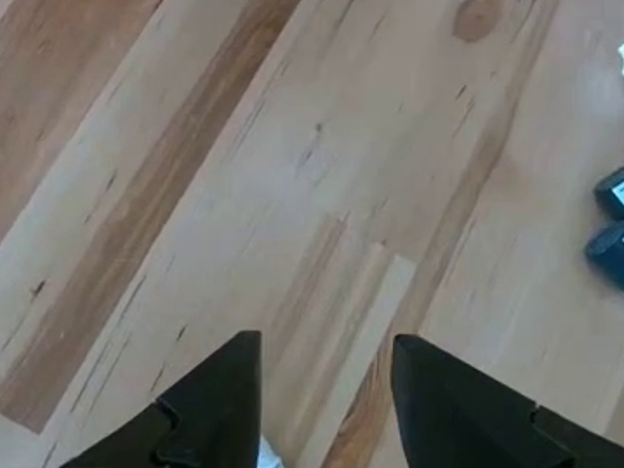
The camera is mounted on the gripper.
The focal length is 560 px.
<question>Estimate depth: pixel x=115, y=4. (in meters) Use a full sentence.</question>
<answer>The camera is separated from pixel x=115, y=4 by 0.211 m.</answer>
<question>Quick one: depth of pixel x=84, y=13 (meters)? Use a full sentence.</question>
<answer>The distance between the lens and pixel x=84, y=13 is 0.208 m.</answer>
<question>Distance from camera to pixel x=564, y=338: does it exceed 0.1 m? True or false?</question>
<answer>true</answer>
<question>Estimate the camera's range to pixel x=350, y=192. (in meters) Use a full sentence.</question>
<answer>From the lens, pixel x=350, y=192 is about 0.215 m away.</answer>
<question>Which is farther from the spot the photo was taken from, pixel x=451, y=413 or pixel x=317, y=207? Use a full sentence.</question>
<answer>When pixel x=451, y=413 and pixel x=317, y=207 are compared by camera distance, the farther is pixel x=317, y=207.</answer>
<question>Checking: how far is pixel x=84, y=13 from pixel x=115, y=4 (meters)? Use a full sentence.</question>
<answer>The real-world distance between pixel x=84, y=13 and pixel x=115, y=4 is approximately 0.012 m.</answer>
<question>What's the depth to pixel x=579, y=432 (meters)? Use a full sentence.</question>
<answer>From the lens, pixel x=579, y=432 is about 0.069 m away.</answer>
